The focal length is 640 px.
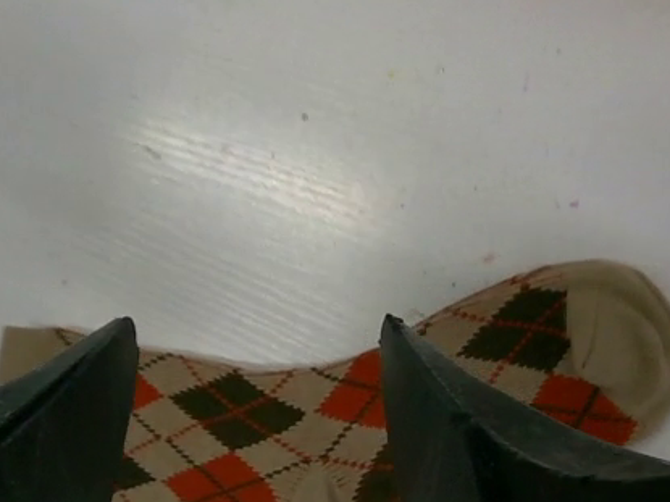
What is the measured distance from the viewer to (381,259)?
285 millimetres

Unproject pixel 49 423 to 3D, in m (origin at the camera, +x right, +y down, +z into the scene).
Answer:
(-0.043, 0.026, 0.091)

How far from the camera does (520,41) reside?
0.287 meters

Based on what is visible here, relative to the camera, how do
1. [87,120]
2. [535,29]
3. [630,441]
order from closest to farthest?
[630,441] < [535,29] < [87,120]

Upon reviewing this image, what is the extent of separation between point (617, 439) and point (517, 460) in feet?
0.680

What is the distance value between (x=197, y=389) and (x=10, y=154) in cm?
16.1

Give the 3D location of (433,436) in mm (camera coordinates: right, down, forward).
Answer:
(15, 29, 99)

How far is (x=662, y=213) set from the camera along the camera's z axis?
0.271 meters

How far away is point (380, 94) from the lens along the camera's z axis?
29.3 cm

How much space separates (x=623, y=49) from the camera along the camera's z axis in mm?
281

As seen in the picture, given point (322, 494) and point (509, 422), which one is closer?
point (509, 422)

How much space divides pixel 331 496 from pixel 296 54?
0.201m

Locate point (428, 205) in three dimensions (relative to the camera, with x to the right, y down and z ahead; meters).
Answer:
(0.040, -0.020, 0.285)

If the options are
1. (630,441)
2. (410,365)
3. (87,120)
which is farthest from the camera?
(87,120)

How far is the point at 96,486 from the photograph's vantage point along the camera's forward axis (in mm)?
114

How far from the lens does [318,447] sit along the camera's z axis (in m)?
0.271

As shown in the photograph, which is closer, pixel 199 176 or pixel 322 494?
pixel 322 494

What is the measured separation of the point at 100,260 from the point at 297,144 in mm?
112

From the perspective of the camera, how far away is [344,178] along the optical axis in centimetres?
29.1

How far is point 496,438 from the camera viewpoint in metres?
0.082

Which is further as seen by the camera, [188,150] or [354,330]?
[188,150]

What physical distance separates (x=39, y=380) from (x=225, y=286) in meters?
0.191

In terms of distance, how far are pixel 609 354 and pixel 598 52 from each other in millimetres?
128
